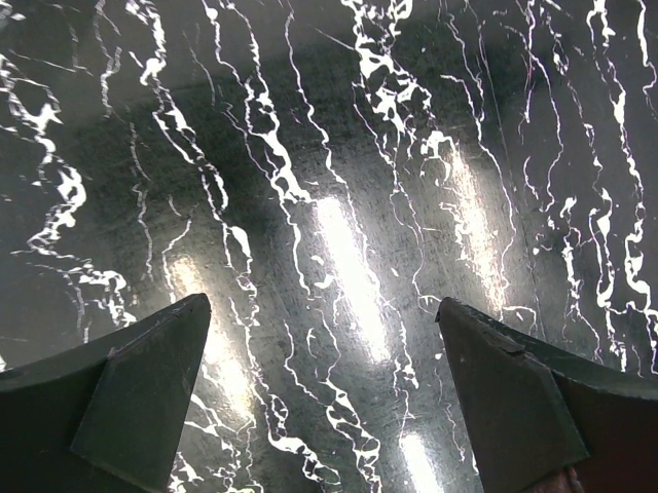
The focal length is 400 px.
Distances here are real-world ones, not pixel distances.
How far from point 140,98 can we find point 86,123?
4.1cm

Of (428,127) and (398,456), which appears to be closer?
(428,127)

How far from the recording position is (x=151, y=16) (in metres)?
0.28

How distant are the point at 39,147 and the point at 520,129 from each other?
0.38 metres

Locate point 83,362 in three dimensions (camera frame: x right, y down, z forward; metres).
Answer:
(-0.051, 0.023, 0.083)

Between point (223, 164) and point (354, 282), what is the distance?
144 mm

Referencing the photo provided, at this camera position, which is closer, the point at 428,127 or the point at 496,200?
the point at 428,127

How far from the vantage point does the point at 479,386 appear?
4.39 inches

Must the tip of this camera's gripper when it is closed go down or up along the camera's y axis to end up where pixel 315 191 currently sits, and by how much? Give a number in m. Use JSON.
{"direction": "up", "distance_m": 0.067}

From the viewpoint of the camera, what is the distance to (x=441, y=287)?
14.33 inches

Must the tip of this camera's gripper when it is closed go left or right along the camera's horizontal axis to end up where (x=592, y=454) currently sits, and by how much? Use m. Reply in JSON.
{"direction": "right", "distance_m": 0.044}

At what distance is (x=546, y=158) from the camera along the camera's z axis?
1.201ft

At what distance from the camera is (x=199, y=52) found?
0.952 feet

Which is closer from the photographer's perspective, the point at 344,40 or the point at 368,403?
the point at 344,40

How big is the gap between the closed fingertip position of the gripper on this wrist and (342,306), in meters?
0.20

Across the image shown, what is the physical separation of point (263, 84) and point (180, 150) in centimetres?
8.0

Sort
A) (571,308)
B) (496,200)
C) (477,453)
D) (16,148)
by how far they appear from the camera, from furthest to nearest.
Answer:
(571,308) → (496,200) → (16,148) → (477,453)

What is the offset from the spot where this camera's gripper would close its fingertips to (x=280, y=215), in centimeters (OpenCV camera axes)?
(-3.8, -4.7, 17.3)

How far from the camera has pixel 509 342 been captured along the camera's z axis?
0.324ft

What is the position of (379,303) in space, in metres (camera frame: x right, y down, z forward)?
(0.043, 0.047, 0.354)

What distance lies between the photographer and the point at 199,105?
296 mm

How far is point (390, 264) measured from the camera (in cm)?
34.9

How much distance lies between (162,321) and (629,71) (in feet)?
1.50

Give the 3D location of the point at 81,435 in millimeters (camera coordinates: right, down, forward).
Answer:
(-46, 35, 74)

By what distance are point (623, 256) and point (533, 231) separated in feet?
0.37

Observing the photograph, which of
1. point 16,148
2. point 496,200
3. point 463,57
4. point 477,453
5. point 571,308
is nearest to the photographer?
point 477,453

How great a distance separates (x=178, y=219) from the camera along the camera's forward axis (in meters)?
0.31
